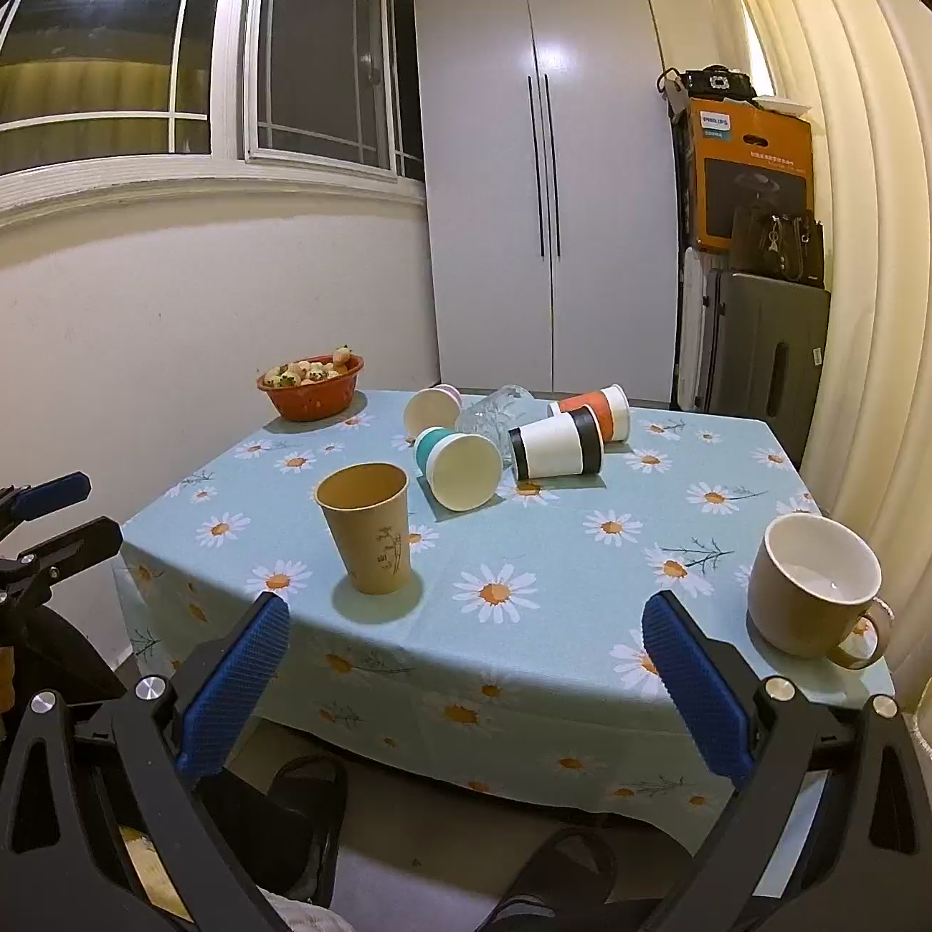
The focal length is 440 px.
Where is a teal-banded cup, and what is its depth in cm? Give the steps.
Position in the image: (462, 467)
Edges: (447, 508), (464, 433)
Size in the image = sqrt((464 - 447)^2 + (508 - 433)^2) = 77 px
Actual size: about 7.3 cm
Distance = focal length * actual size / size in the image = 440 * 7.3 / 77 = 41.7 cm
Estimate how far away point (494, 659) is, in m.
0.272
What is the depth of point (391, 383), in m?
1.631
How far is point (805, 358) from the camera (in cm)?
94.5
